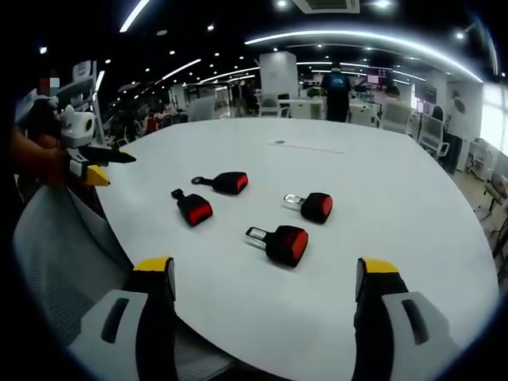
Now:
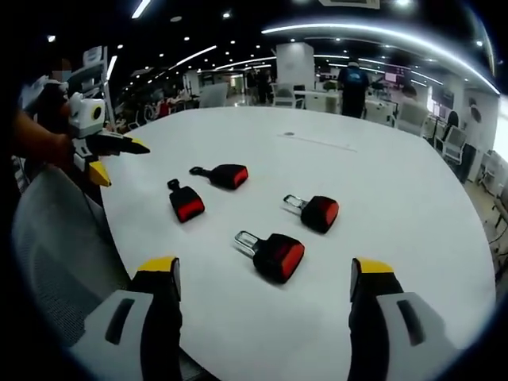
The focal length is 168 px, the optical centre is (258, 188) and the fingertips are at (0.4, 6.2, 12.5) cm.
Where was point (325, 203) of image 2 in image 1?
[320, 198]
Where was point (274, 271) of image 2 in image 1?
[285, 256]
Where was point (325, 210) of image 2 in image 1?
[321, 204]
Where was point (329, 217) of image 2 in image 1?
[325, 209]
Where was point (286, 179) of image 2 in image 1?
[282, 183]
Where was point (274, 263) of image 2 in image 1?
[285, 248]
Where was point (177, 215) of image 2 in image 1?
[187, 220]
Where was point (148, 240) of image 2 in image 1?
[160, 245]
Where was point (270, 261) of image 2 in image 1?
[281, 247]
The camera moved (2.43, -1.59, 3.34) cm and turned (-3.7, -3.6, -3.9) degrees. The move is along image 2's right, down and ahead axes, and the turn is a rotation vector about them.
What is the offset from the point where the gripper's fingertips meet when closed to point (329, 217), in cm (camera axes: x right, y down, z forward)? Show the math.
Same point in image 1: (325, 209)
Lens distortion: small
With the camera's turn undone = (325, 209) rotated by (3.7, 3.6, 3.9) degrees = (336, 203)
Shift in y = 203 − 217 = -14 px
Pixels from centre = 203 − 188 = 15 px
Depth = (focal length × move down − pixels from centre × move ahead) ÷ shift = (168 × (-1.59) − 15 × 3.34) ÷ (-14) = (-267.12 − 50.1) ÷ (-14) = -317.22 ÷ (-14) = 22.7 cm
Right of the camera ≈ 10.2 cm
Down from the camera ≈ 4.1 cm
Offset = (right, down, depth) − fingertips = (10.2, 4.1, 22.7) − (0.4, 6.2, 12.5) = (9.8, -2.1, 10.2) cm
Between the fingers? no
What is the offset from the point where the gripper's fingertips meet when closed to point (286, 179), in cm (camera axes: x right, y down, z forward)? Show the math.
Same point in image 1: (282, 183)
Lens distortion: small
With the camera's turn undone = (282, 183) rotated by (3.7, 3.6, 3.9) degrees = (294, 174)
Shift in x = 294 − 286 = 8 px, too small to triangulate
Depth by eye ≈ 35.3 cm
Right of the camera = (x − centre x) × depth ÷ focal length = (286 − 258) × 35.3 ÷ 168 = 5.9 cm
Down from the camera = (y − centre y) × depth ÷ focal length = (179 − 188) × 35.3 ÷ 168 = -1.9 cm
Offset = (right, down, depth) − fingertips = (5.9, -1.9, 35.3) − (0.4, 6.2, 12.5) = (5.5, -8.1, 22.8) cm
Between the fingers? no
